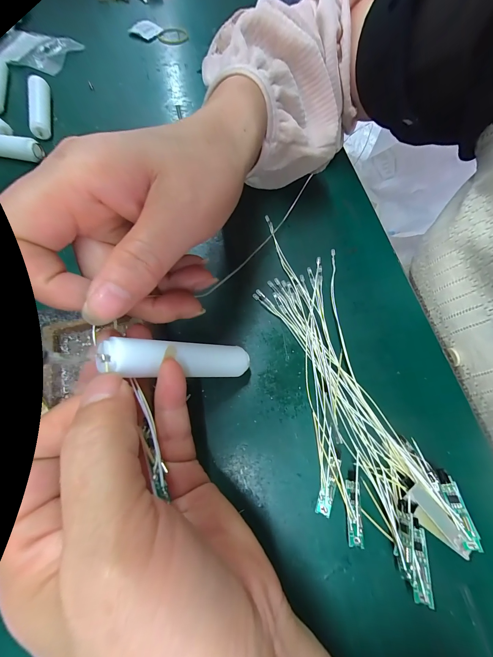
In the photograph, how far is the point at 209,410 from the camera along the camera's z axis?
17.8 cm

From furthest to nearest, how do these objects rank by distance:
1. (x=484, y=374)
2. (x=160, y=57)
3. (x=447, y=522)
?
(x=160, y=57), (x=484, y=374), (x=447, y=522)

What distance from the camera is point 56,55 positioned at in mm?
346

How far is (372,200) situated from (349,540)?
2.398ft

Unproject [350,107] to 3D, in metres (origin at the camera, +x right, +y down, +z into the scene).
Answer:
(0.092, -0.196, 0.236)

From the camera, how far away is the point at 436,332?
0.230m

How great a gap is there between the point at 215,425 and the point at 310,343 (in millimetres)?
88

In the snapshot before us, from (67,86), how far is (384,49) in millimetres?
351

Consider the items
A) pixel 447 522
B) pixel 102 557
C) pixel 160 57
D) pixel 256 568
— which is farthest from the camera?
pixel 160 57

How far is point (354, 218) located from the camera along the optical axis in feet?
0.834

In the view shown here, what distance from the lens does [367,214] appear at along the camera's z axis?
0.259 meters

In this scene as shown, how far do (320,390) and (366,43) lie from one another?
0.875 ft

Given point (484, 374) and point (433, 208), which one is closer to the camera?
point (484, 374)

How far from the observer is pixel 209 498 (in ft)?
0.387

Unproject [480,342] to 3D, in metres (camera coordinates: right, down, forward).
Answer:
(0.174, 0.011, 0.197)

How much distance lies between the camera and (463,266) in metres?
0.206

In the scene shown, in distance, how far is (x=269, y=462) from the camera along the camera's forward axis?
16.7cm

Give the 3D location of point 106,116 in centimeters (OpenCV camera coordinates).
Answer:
(-17.0, -25.7, 32.2)

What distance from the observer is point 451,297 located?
21.6 cm

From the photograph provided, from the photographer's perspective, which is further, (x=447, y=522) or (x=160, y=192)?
(x=447, y=522)

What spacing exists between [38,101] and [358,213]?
354 mm

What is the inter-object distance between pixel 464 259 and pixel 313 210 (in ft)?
0.422

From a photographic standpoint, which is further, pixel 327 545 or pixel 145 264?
pixel 327 545
